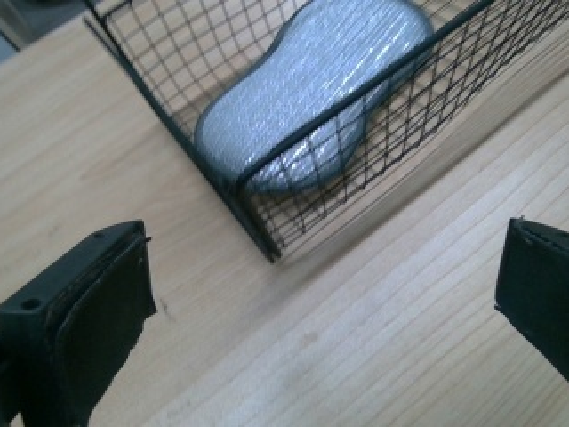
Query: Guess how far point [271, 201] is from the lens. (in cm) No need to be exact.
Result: I'd estimate 22 centimeters.
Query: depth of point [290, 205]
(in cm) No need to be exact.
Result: Roughly 22 centimeters.
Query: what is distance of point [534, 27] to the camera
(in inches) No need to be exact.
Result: Around 9 inches.
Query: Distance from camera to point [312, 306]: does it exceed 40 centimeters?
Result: nope
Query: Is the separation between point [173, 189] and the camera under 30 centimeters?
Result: yep
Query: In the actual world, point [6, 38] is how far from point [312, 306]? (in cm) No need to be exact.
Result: I'd say 138 centimeters.
